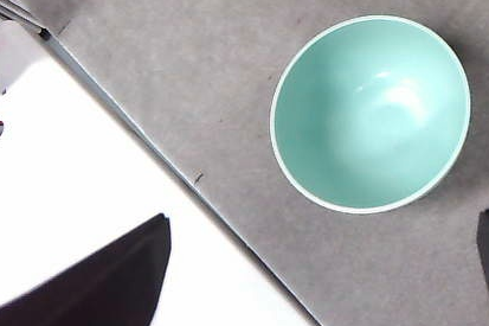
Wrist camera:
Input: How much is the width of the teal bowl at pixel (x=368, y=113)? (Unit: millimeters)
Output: Probably around 117 millimeters.
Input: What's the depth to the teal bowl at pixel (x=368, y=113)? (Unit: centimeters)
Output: Looks like 36.2 centimeters.
